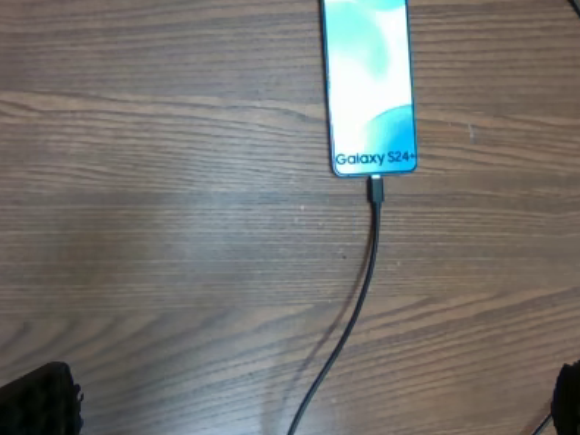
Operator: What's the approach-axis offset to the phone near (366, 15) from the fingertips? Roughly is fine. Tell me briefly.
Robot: 35 centimetres in the pointing direction.
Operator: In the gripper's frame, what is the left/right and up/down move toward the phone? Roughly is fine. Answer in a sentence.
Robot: 5 centimetres to the right and 5 centimetres up should do it.
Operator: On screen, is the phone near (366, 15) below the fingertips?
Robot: No.
